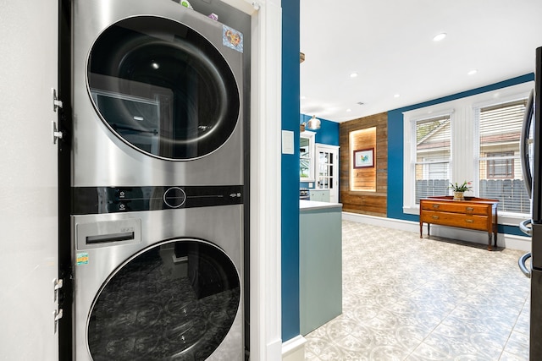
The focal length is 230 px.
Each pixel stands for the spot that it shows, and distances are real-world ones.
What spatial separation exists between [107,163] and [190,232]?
1.19 feet

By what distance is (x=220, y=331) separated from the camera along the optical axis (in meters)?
0.95

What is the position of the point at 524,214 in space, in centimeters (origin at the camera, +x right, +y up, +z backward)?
(407, -54, -367)

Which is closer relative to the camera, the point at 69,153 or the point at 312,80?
the point at 69,153

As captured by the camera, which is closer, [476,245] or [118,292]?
[118,292]

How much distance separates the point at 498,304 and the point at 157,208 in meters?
2.86

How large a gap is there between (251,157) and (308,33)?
90.4 inches

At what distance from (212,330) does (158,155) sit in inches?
28.7

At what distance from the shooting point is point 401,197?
208 inches

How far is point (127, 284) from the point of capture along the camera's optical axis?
2.48 feet

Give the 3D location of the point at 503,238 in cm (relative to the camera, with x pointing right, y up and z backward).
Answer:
(387, -97, -381)

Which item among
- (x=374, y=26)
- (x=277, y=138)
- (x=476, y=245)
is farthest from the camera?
(x=476, y=245)

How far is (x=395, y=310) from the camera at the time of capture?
190 cm

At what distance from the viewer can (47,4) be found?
54 centimetres

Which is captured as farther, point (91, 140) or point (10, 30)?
point (91, 140)

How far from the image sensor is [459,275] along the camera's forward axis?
2666 mm

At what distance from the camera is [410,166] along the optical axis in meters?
5.12

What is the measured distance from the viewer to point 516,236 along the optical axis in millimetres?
3684

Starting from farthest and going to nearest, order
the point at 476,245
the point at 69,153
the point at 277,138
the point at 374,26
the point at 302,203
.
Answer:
the point at 476,245 > the point at 374,26 > the point at 302,203 > the point at 277,138 > the point at 69,153

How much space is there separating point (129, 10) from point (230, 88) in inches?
15.7

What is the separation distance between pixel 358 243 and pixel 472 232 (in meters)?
2.13

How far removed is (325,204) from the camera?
5.68ft

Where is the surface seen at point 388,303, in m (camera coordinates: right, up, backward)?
(1.04, -1.09, -2.03)
